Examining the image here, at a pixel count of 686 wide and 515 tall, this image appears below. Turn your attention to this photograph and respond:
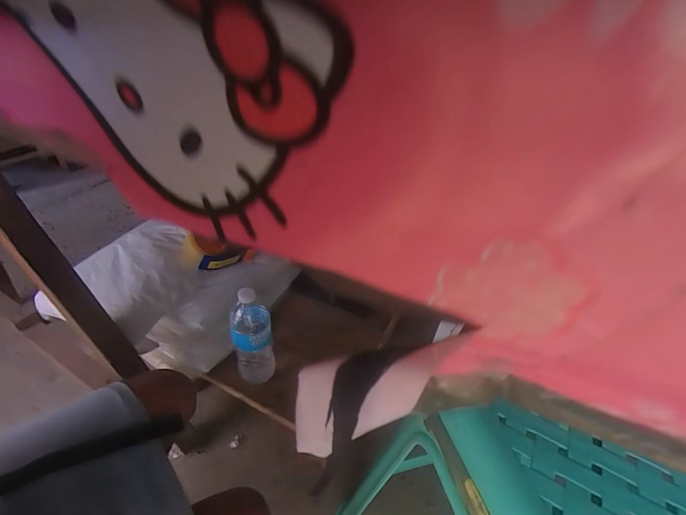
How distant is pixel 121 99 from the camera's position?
9.4 centimetres

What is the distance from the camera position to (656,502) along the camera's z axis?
22.3 cm

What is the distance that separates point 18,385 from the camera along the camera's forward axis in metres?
0.934

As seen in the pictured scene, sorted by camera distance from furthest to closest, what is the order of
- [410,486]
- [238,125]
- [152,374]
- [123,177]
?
1. [410,486]
2. [152,374]
3. [123,177]
4. [238,125]

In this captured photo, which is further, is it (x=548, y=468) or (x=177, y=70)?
(x=548, y=468)

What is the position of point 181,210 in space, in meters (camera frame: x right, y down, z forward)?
(-0.046, -0.013, 0.098)

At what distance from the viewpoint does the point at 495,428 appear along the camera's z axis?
257mm

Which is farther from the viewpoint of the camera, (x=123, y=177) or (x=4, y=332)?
(x=4, y=332)

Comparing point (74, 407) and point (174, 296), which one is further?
point (174, 296)

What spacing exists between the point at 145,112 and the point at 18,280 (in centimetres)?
140.7

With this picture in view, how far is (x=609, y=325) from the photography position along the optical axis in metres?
0.063

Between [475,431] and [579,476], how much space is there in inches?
2.66

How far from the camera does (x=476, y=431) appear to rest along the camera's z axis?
0.853 ft

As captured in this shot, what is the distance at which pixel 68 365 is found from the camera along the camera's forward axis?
0.716 m

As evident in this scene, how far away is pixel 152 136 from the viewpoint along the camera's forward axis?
0.095 meters

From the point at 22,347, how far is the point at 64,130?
4.205 ft

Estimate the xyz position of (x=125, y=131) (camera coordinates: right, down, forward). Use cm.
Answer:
(-6.2, -3.6, 9.9)

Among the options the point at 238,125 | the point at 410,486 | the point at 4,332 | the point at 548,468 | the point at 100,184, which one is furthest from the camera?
the point at 100,184

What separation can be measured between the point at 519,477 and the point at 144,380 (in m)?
0.586

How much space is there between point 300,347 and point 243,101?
84.9 centimetres

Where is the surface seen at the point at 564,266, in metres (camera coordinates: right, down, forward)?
(0.038, 0.002, 0.060)

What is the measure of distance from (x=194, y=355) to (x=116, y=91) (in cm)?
78.0

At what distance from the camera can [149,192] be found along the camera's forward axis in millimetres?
100
